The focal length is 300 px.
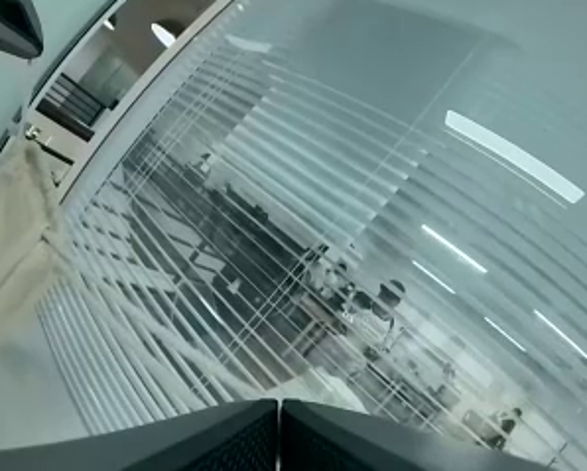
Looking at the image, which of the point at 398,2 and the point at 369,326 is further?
the point at 398,2

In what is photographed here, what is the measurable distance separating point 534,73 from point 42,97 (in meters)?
1.70

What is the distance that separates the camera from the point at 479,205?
0.34 metres

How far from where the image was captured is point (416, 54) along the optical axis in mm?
435

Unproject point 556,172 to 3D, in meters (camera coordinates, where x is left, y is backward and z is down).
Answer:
(-0.337, -0.311, -0.087)

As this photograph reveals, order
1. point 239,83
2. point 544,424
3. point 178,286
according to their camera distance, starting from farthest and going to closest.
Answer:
point 239,83 → point 178,286 → point 544,424

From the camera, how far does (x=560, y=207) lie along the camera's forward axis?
29.8 cm

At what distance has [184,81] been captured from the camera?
59.5cm

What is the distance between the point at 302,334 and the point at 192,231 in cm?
24.3

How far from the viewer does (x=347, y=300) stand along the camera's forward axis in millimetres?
355

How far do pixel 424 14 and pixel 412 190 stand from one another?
0.36 m

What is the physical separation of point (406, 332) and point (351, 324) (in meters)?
0.07

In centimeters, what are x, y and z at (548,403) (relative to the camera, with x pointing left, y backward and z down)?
(-28.0, -23.7, 17.6)

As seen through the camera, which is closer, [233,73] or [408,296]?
[408,296]

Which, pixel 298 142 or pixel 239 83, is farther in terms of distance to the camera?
pixel 239 83

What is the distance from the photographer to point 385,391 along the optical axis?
0.30 metres

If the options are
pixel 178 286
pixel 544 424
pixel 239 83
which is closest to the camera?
pixel 544 424

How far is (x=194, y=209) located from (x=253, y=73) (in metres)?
0.28

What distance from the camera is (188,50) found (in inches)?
23.78

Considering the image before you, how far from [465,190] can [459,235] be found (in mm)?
61

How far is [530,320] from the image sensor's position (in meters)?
0.28

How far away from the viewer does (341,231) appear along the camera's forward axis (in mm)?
387

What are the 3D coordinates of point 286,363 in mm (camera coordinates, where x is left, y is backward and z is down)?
(8, -350, 159)
